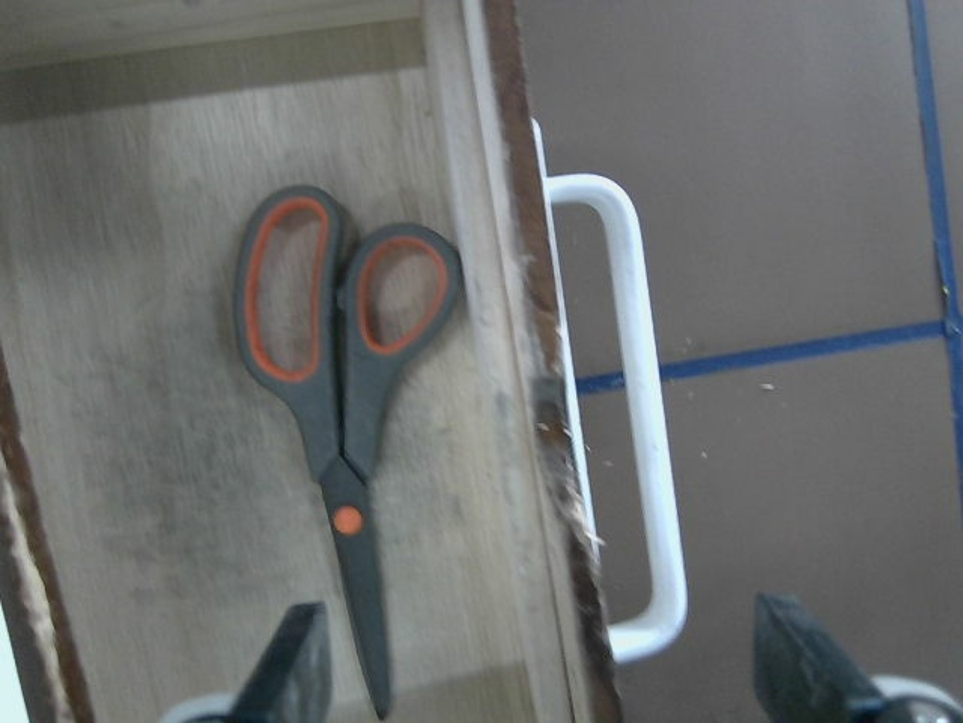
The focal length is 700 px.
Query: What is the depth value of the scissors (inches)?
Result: 9.7
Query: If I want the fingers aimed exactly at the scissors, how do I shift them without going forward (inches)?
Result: 2.6 to the left, then 1.5 up
